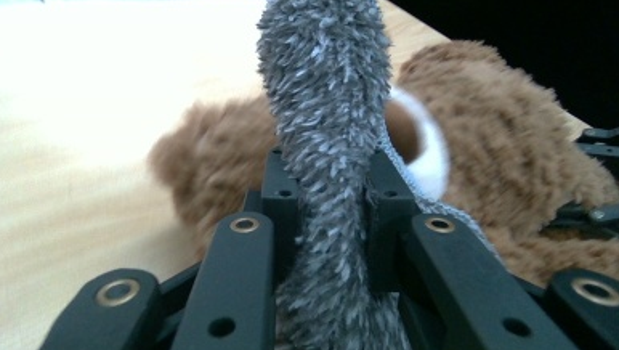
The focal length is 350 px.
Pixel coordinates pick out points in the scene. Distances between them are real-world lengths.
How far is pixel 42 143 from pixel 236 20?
0.26m

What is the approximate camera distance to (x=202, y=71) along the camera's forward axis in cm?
32.3

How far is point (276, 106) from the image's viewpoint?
0.10m

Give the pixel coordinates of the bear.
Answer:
(515, 146)

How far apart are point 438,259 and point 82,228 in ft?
0.65

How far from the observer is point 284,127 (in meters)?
0.10

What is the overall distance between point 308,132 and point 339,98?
1.3 cm

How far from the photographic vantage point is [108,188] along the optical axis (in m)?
0.21

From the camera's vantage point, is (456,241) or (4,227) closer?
(456,241)

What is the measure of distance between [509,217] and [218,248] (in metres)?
0.17

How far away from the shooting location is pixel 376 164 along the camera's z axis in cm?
9.8

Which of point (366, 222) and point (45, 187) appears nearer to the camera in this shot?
point (366, 222)

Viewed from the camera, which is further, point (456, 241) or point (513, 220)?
point (513, 220)

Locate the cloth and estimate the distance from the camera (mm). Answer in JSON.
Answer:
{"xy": [323, 82], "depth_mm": 98}

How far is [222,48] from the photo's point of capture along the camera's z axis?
35.9 cm

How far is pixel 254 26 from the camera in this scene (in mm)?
410

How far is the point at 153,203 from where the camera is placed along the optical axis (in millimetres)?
215

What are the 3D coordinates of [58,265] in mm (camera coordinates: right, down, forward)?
(-130, 47, 176)

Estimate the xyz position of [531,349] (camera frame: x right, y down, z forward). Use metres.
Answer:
(0.029, 0.023, 0.046)
